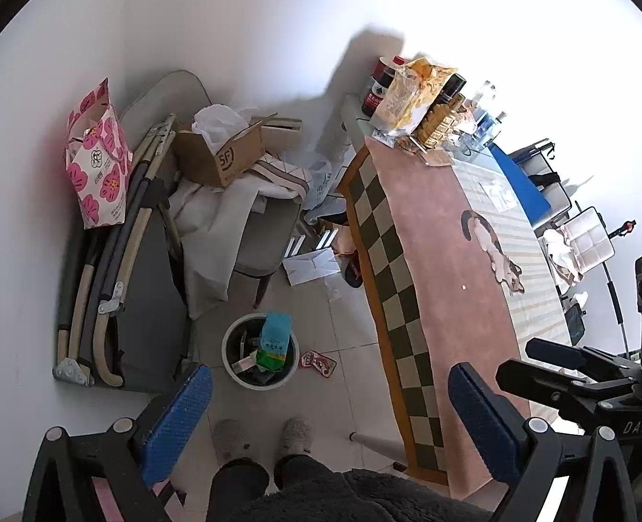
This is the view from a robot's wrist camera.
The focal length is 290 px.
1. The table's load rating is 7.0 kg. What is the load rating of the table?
The table's load rating is 7.0 kg.
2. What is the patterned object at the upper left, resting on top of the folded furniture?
It is a white bag with a pink floral pattern.
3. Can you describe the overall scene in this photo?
This is a high view of a cluttered room corner, with a long cloth-covered table on the right and folded furniture and a chair holding a cardboard box on the left. A round bin stands on the tiled floor between them, near a person's feet. Black gripper arms with blue pads show along the lower edge.
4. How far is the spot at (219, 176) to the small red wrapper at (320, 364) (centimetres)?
approx. 83.1 cm
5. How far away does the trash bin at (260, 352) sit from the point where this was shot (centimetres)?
approx. 85.9 cm
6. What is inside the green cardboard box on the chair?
The cardboard box is brown, not green.
